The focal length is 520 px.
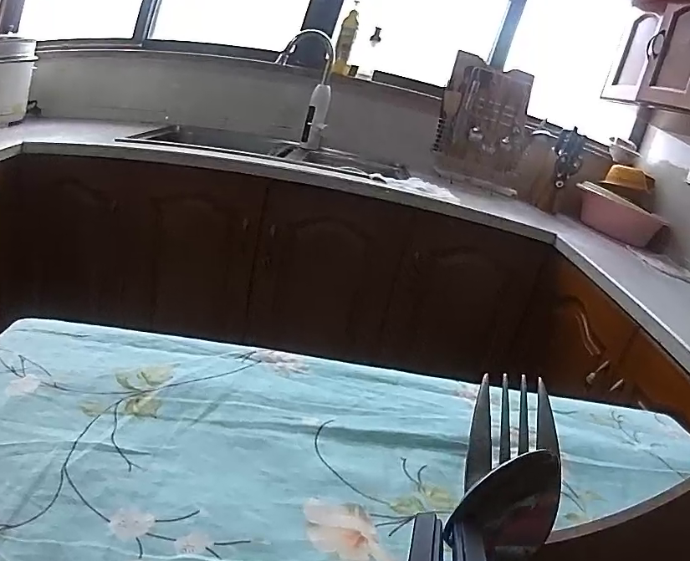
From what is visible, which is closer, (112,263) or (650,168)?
(112,263)

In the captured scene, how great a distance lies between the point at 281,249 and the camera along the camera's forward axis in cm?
110.9

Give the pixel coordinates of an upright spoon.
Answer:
(511,493)

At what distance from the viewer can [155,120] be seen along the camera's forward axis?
5.452ft

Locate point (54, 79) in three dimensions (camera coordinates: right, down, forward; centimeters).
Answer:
(-105.8, -77.4, 164.2)

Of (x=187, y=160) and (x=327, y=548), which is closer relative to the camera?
(x=327, y=548)

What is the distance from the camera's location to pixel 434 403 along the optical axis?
395mm

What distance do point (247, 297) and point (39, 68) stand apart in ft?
4.427

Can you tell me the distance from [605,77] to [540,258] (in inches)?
35.03

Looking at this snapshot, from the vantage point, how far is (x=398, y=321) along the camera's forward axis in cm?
113.7

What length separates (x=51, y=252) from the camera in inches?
45.24

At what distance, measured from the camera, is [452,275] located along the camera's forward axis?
1.108m

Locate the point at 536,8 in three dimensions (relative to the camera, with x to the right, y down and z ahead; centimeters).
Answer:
(55.4, -91.4, 150.6)

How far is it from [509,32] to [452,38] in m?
0.179

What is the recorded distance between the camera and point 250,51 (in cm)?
161.4

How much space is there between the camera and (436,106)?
1.536 meters

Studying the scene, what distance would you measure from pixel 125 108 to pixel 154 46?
8.91 inches

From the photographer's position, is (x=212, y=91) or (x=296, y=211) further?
(x=212, y=91)
